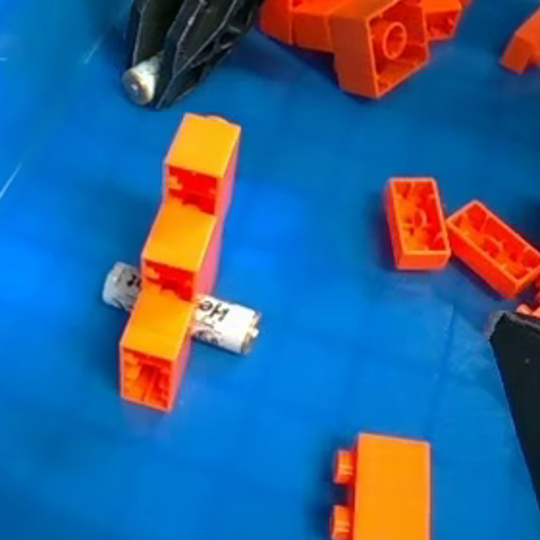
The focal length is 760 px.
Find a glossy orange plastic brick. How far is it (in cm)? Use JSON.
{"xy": [496, 253], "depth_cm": 23.0}
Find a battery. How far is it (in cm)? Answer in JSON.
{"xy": [226, 324], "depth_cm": 21.4}
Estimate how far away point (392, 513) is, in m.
0.184
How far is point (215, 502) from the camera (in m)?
0.200
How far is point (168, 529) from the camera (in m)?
0.196
